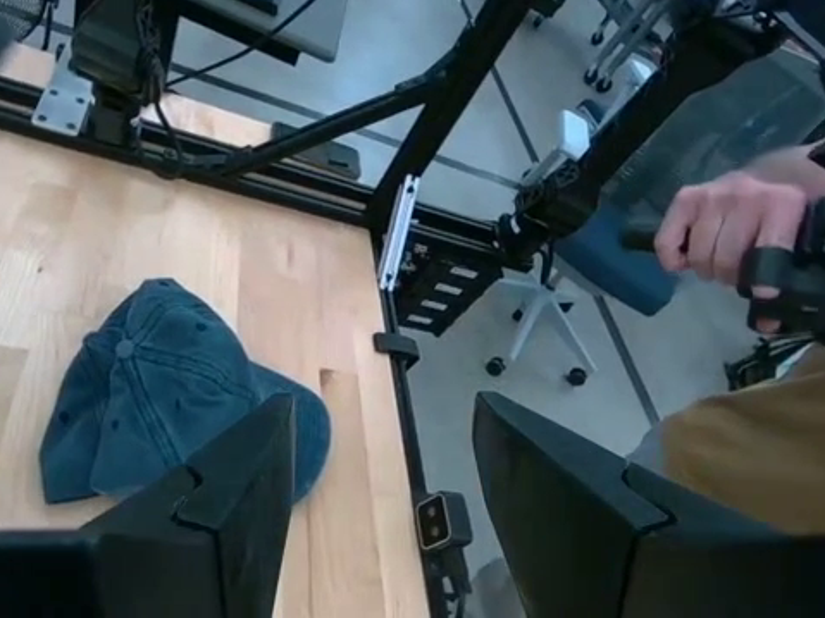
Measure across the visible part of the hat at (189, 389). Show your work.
True size ≈ 22.2 cm
Edges: (58, 391), (306, 389)
Apparent size = √((306 − 58)² + (391 − 389)²) = 248 px
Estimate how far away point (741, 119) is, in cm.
191.0
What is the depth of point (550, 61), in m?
4.482
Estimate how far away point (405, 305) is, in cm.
92.0
